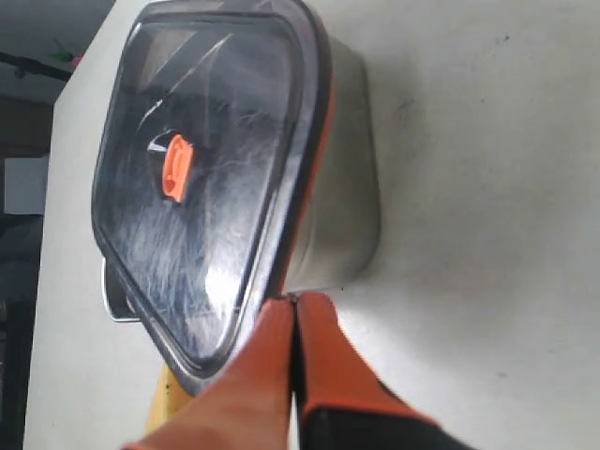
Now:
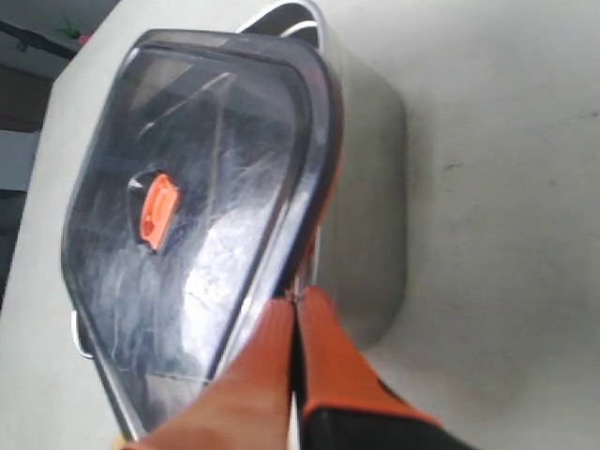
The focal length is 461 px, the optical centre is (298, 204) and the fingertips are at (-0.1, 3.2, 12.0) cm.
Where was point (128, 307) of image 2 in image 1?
[161, 255]
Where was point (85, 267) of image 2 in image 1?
[116, 230]
